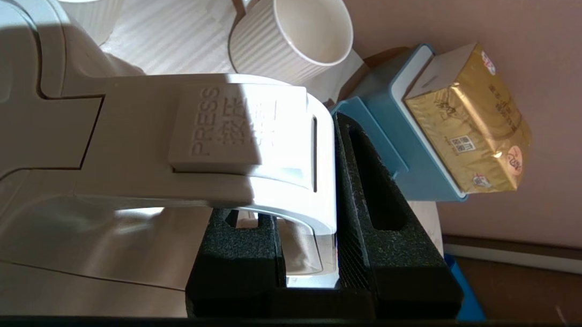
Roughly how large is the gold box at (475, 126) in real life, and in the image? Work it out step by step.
Actual span ≈ 16.5 cm
Edges: (433, 58), (514, 189)
Span in pixels = √((514 - 433)² + (189 - 58)²) = 154 px
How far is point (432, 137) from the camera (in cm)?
37.5
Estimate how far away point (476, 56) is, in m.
0.362
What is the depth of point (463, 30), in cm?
38.6
